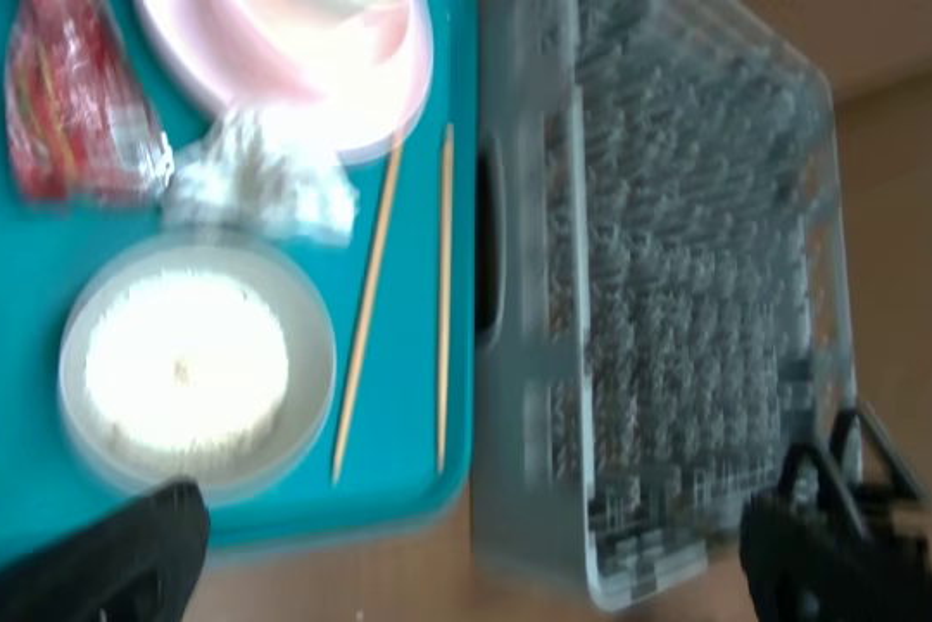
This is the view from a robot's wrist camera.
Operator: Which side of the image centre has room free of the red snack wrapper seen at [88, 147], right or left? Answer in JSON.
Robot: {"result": "right"}
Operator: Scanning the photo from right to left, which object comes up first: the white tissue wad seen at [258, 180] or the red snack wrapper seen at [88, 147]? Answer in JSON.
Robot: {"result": "the white tissue wad"}
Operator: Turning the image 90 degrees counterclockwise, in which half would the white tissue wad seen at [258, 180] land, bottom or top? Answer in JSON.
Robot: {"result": "bottom"}
